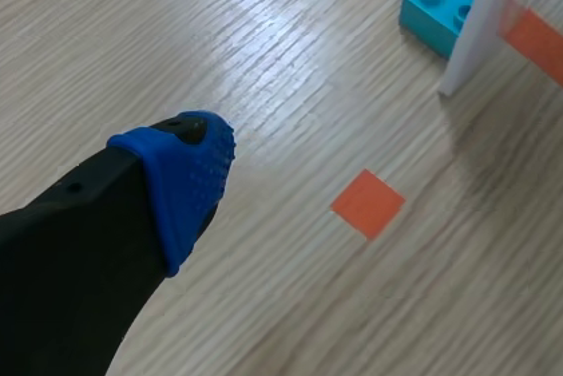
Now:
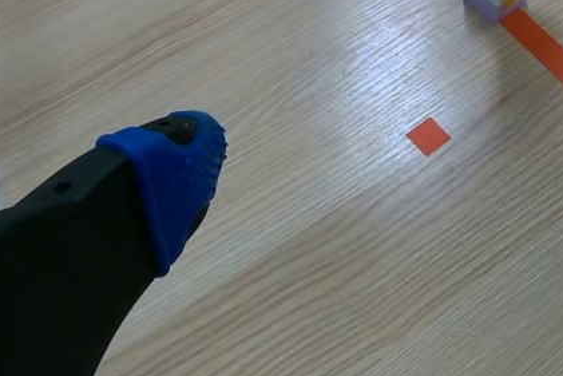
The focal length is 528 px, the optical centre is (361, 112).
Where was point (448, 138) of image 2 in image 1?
[401, 201]
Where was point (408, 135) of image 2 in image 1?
[335, 208]
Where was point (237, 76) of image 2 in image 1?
[7, 140]
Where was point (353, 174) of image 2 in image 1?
[251, 295]
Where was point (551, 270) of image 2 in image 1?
out of view
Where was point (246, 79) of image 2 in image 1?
[26, 143]
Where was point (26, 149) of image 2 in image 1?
out of view
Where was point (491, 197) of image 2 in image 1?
[486, 292]
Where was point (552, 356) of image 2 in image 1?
out of view
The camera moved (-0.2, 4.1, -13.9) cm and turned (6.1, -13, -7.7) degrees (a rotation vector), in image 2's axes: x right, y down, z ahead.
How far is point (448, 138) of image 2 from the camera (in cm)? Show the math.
In image 1: (401, 201)
Lens distortion: small
With the camera's turn undone = (401, 201) rotated by (-6.1, 13, 7.7) degrees = (511, 279)
Disparity in y = 279 - 138 = 141 px
Pixels from centre = 279 - 112 = 167 px
Depth = (focal length * move down - pixels from centre * move ahead) / disparity = (528 * 4.1 - 167 * (-13.9)) / 141 = (2164.8 - (-2321.3)) / 141 = 4486.1 / 141 = 31.8 cm
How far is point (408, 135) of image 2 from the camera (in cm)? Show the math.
In image 1: (335, 208)
Lens distortion: small
With the camera's turn undone = (335, 208) rotated by (-6.1, 13, 7.7) degrees = (439, 273)
Disparity in y = 273 - 135 = 138 px
Pixels from centre = 273 - 112 = 161 px
Depth = (focal length * move down - pixels from centre * move ahead) / disparity = (528 * 4.1 - 161 * (-13.9)) / 138 = (2164.8 - (-2237.9)) / 138 = 4402.7 / 138 = 31.9 cm
